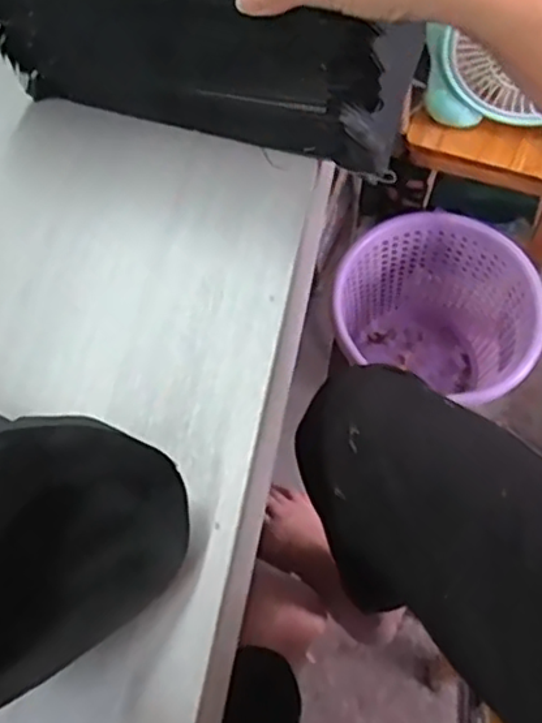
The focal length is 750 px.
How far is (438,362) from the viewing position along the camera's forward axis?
49.00 inches

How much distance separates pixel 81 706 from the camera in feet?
1.354

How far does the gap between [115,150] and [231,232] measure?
11.8 cm

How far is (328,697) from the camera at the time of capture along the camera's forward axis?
1.066 meters

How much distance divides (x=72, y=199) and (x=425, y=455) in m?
0.314

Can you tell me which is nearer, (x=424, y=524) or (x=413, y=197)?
(x=424, y=524)

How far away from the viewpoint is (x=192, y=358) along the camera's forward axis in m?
0.484

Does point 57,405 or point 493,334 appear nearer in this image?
point 57,405

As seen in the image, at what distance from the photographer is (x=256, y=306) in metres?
0.497

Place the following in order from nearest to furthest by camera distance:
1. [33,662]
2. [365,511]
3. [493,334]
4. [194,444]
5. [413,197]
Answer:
[33,662], [194,444], [365,511], [413,197], [493,334]

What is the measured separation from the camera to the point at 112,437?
390mm

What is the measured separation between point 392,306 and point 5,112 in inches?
31.11

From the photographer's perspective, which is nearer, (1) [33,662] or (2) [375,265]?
(1) [33,662]

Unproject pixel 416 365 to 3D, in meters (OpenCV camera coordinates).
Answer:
(0.240, 0.005, 1.255)

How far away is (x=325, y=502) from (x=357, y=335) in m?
0.676

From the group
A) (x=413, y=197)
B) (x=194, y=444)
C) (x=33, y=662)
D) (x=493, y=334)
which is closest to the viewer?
(x=33, y=662)

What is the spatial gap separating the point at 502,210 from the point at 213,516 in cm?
101.5

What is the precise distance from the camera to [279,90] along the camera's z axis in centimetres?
49.8

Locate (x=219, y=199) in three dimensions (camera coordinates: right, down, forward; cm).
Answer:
(-3.7, -11.6, 53.1)

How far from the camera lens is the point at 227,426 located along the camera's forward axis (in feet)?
1.519

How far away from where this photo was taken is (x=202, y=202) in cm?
53.2

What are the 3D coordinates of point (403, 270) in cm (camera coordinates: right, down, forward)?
(19.9, -13.8, 113.0)

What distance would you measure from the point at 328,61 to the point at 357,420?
25.4 cm
